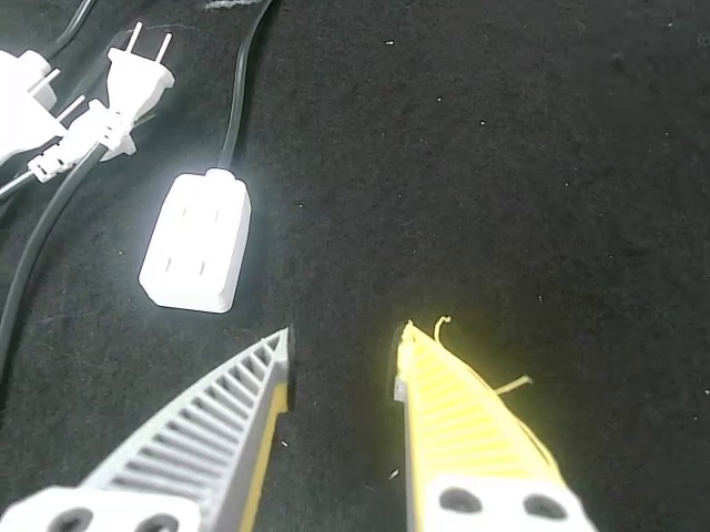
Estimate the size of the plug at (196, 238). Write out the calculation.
Physical span: about 5.6 cm
Edge pixels: (181, 308), (212, 169)
Span in pixels = sqrt((212 - 181)^2 + (308 - 169)^2) = 142 px
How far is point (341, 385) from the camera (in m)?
0.179
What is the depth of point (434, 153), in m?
0.220
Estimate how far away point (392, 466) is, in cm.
16.9
